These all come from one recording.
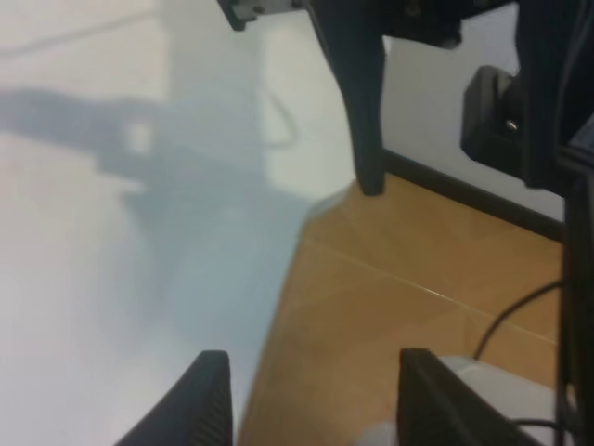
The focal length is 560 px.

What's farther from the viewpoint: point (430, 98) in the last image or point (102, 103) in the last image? point (430, 98) in the last image
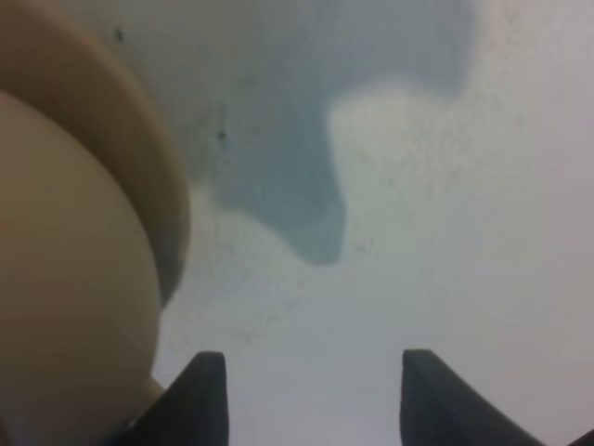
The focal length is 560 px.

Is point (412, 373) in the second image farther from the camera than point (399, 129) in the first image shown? no
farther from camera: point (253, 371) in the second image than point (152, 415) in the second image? yes
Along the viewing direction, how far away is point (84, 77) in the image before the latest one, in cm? 36.1 centimeters
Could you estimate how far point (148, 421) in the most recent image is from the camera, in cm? 9.0 centimeters
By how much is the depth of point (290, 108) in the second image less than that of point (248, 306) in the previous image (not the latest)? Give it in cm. 17.6 centimeters
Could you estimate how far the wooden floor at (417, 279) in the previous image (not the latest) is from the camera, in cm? 154.8 centimeters
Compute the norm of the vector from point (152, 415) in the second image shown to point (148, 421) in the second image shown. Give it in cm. 0.2 centimeters
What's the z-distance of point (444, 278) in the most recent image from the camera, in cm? 16.2 centimeters
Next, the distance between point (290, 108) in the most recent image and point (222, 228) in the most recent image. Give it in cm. 3.6 centimeters
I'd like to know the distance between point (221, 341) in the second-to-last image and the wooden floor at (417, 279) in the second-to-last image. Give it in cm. 131.9 centimeters
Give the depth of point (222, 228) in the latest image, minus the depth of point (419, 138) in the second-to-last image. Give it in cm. -154.8 centimeters
